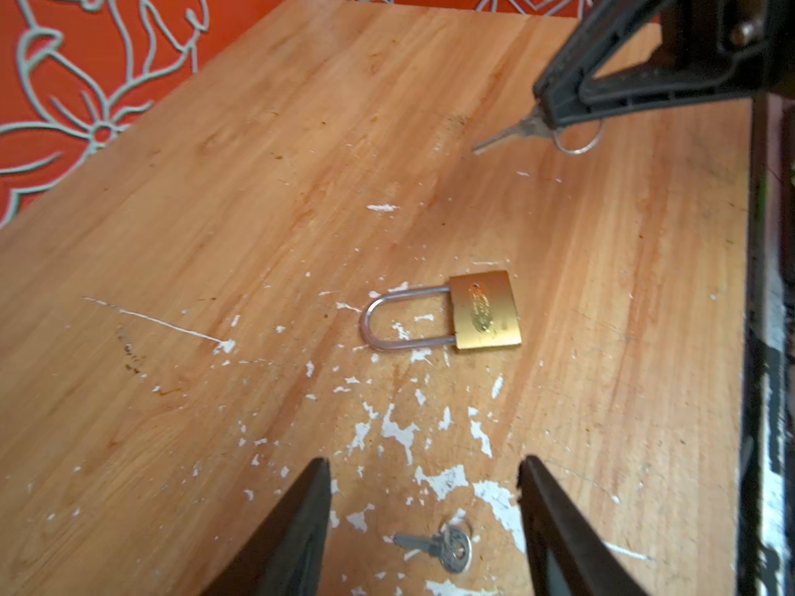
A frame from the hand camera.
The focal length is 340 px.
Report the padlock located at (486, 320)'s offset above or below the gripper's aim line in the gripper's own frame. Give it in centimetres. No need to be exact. down by 5
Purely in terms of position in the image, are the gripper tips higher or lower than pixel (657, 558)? Higher
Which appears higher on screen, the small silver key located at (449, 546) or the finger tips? The finger tips
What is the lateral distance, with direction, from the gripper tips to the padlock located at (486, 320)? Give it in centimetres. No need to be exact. right by 5
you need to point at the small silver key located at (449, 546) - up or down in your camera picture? down
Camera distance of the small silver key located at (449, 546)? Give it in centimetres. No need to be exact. 19
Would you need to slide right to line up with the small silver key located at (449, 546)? Yes
